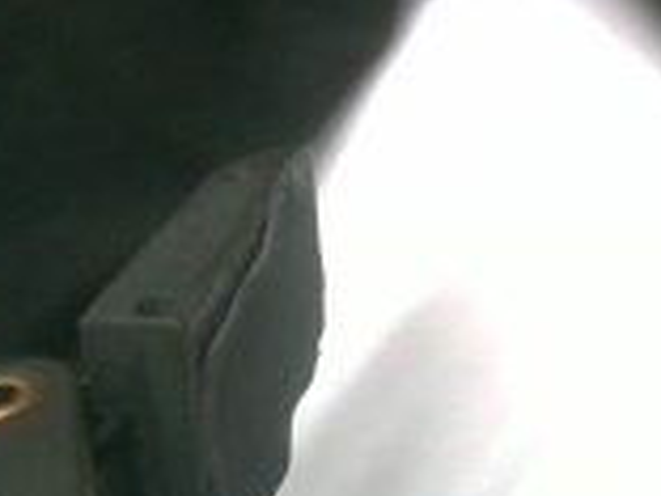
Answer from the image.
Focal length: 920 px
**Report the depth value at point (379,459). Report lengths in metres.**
0.134 m.

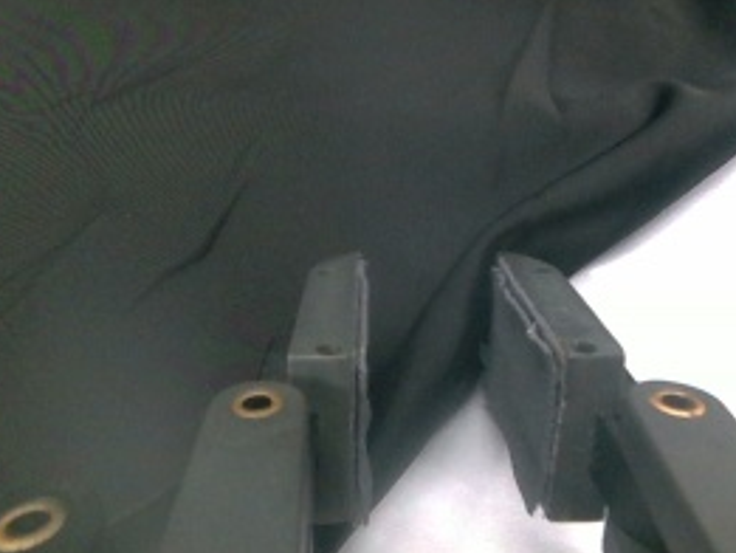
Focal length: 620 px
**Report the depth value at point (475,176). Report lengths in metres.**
0.139 m.

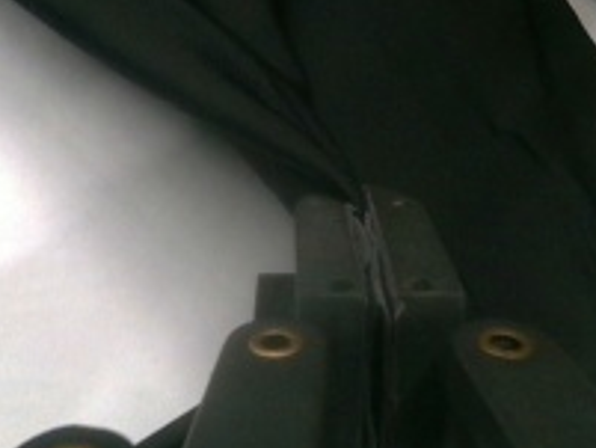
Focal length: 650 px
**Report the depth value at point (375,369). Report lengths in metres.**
0.083 m.

